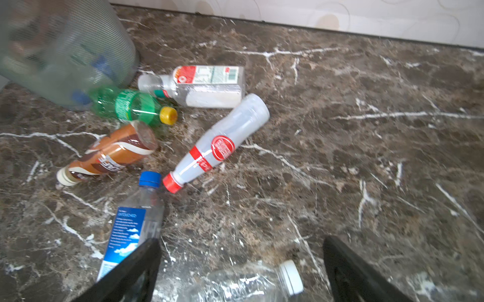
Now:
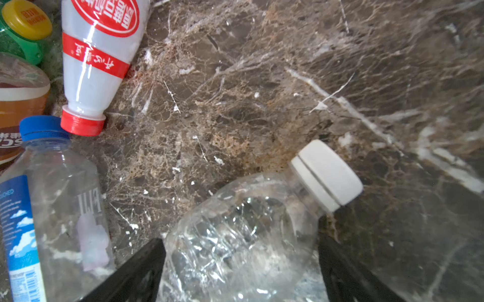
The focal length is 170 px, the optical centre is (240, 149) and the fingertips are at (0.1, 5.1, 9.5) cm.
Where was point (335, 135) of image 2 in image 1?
[299, 257]
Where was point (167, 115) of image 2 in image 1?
[221, 203]
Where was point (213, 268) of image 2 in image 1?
out of view
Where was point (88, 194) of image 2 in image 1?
[147, 223]
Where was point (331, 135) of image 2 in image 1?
[297, 256]
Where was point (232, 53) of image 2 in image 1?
[266, 192]
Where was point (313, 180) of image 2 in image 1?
[288, 279]
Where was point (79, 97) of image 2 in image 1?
[182, 173]
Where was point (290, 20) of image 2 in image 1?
[295, 194]
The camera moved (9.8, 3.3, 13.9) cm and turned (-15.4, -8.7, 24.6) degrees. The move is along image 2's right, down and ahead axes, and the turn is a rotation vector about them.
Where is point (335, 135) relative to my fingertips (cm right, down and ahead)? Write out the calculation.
Same point in image 1: (299, 257)
Lens distortion: small, but non-square pixels can throw off triangulation
Depth ≈ 11.3 cm
Right of the camera = (x - centre x) × depth / focal length = (335 - 240) × 11.3 / 170 = 6.3 cm
Down from the camera = (y - centre y) × depth / focal length = (135 - 149) × 11.3 / 170 = -0.9 cm
Offset = (right, down, depth) - fingertips = (6.3, -0.9, 11.3) - (0.1, 5.1, 9.5) = (6.2, -6.0, 1.8) cm
Is that point where the fingertips would close? no
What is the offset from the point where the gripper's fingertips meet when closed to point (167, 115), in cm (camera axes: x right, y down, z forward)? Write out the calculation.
Same point in image 1: (221, 203)
Lens distortion: small
With the camera's turn undone = (221, 203) rotated by (15.4, 8.7, -24.6) degrees = (260, 154)
Disparity in x = 260 - 167 = 93 px
Pixels from centre = 260 - 240 = 20 px
Depth = (focal length × move right - pixels from centre × move ahead) / disparity = (170 × 9.8 - 20 × 13.9) / 93 = (1666 - 278) / 93 = 1388 / 93 = 14.9 cm
Right of the camera ≈ -6.5 cm
Down from the camera ≈ -2.8 cm
Offset = (right, down, depth) - fingertips = (-6.5, -2.8, 14.9) - (0.1, 5.1, 9.5) = (-6.6, -7.9, 5.4) cm
Is that point where the fingertips would close? no
